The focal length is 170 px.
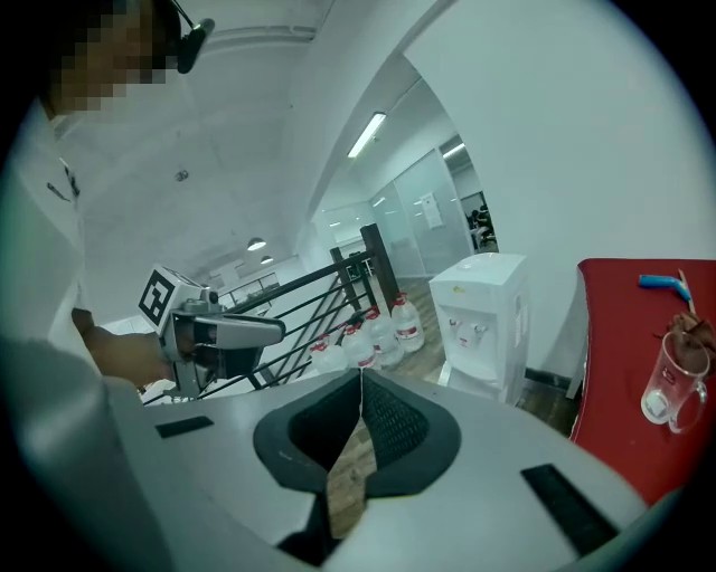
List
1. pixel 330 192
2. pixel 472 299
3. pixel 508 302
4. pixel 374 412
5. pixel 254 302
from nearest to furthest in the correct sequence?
pixel 374 412 → pixel 508 302 → pixel 472 299 → pixel 254 302 → pixel 330 192

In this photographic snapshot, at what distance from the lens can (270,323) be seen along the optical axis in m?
0.194

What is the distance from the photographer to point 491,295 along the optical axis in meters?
0.408

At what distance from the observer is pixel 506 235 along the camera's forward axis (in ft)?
2.074

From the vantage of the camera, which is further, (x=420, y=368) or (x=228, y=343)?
(x=420, y=368)

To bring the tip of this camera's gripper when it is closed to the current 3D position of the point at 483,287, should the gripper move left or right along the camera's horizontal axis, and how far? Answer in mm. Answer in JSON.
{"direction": "right", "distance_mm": 365}

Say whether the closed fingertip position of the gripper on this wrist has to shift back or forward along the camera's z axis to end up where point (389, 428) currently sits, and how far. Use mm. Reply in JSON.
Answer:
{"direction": "back", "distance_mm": 32}

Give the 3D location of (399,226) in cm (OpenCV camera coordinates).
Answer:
(94.8, -151.1, 380.7)

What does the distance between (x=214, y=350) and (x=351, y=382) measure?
0.206 m

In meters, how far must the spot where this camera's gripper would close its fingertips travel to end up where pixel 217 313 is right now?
0.226

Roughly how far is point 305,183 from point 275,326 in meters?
2.881

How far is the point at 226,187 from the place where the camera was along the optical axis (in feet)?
8.484

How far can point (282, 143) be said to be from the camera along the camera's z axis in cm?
234.9

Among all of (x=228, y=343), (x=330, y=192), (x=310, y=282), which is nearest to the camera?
(x=228, y=343)

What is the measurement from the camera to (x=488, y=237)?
13.325 feet

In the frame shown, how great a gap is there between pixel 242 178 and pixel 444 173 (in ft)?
12.810

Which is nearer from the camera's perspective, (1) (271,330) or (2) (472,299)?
(1) (271,330)

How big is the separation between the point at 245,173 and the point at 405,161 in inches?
125.95

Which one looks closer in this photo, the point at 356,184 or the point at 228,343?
the point at 228,343

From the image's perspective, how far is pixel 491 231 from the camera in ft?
13.345

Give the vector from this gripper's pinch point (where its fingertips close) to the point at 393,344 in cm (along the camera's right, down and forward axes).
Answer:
(29.8, 43.5, 132.0)

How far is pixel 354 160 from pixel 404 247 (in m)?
2.474

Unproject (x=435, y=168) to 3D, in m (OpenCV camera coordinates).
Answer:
(1.368, -2.204, 2.505)

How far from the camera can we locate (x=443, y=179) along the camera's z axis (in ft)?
8.215

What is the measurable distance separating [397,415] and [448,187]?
3.449 m

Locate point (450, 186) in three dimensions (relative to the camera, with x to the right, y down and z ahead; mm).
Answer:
(1582, -1822, 2471)

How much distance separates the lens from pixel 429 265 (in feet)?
11.750
